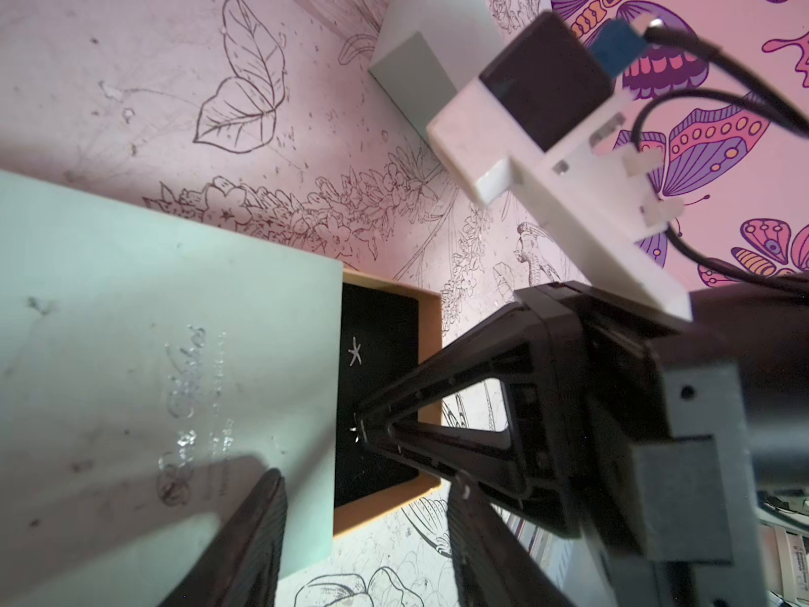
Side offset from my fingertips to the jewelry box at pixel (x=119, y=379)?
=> Best guess: 2.2 inches left.
